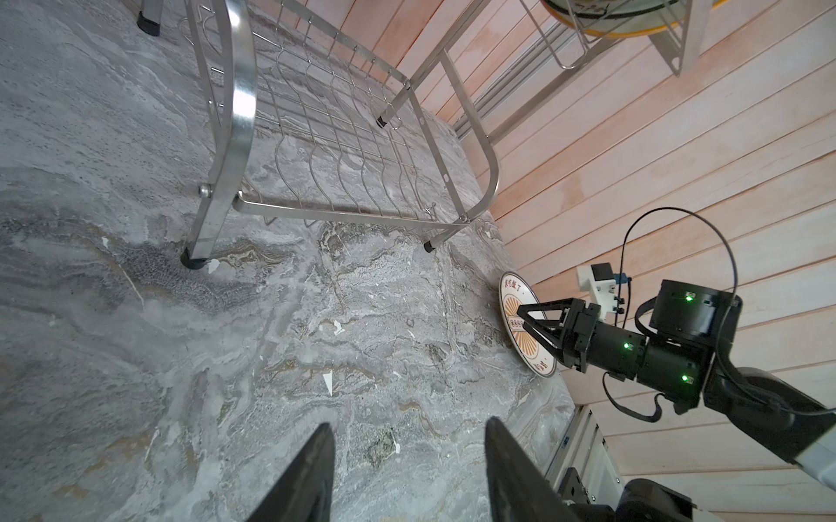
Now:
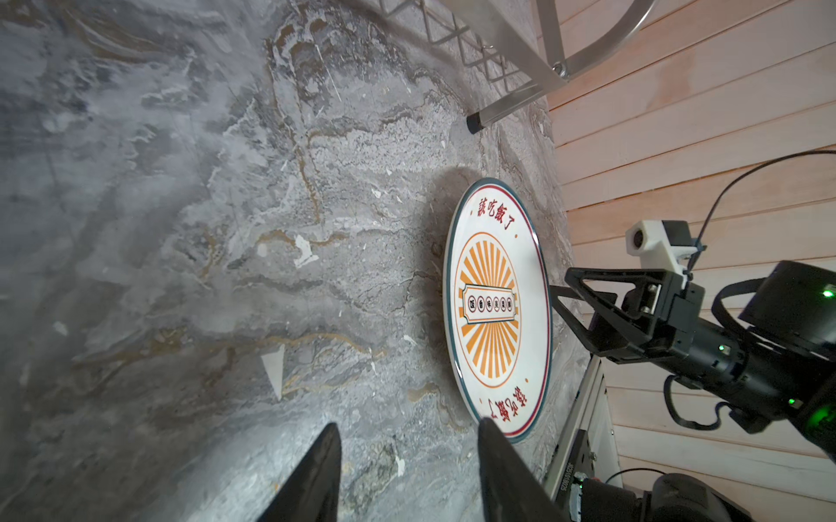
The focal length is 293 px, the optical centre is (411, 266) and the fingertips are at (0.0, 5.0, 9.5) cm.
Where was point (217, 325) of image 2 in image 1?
[306, 359]
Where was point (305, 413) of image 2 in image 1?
[343, 404]
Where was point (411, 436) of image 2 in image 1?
[402, 431]
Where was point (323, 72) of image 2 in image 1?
[341, 245]
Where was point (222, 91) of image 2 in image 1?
[304, 265]
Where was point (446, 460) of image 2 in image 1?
[429, 453]
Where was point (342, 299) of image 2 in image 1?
[357, 350]
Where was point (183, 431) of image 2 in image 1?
[296, 402]
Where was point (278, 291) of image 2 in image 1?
[328, 346]
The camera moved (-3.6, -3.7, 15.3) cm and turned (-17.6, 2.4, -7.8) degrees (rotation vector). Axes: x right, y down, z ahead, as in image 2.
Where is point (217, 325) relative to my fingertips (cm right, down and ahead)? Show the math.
In image 1: (306, 359)
Lens distortion: small
Corrected for the turn = (306, 359) rotated by (17.6, -2.4, 7.8) degrees = (291, 252)
Parallax in x = 291 - 217 = 74 px
Pixels from centre = 291 - 411 = -120 px
Depth = (focal length · move right - pixels from centre · move ahead) / parallax = (293 · (-3.6) - (-120) · 15.3) / 74 = (-1054.8 - (-1836)) / 74 = 781.2 / 74 = 10.6 cm
Right of the camera ≈ -7.0 cm
Down from the camera ≈ 2.0 cm
Offset = (right, down, depth) - fingertips = (-7.0, 2.0, 10.6) - (0.0, 5.0, 9.5) = (-7.0, -3.0, 1.1) cm
Between the fingers? no
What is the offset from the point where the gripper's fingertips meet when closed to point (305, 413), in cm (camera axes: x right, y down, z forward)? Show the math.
In image 1: (343, 404)
Lens distortion: small
Corrected for the turn = (343, 404) rotated by (17.6, -2.4, 7.8) degrees = (325, 296)
Parallax in y = 296 - 413 = -117 px
Pixels from centre = 296 - 266 = 30 px
Depth = (focal length · move down - pixels from centre · move ahead) / parallax = (293 · (-3.7) - 30 · 15.3) / (-117) = (-1084.1 - 459) / (-117) = -1543.1 / (-117) = 13.2 cm
Right of the camera ≈ -4.7 cm
Down from the camera ≈ 6.2 cm
Offset = (right, down, depth) - fingertips = (-4.7, 6.2, 13.2) - (0.0, 5.0, 9.5) = (-4.7, 1.2, 3.7) cm
Between the fingers? no
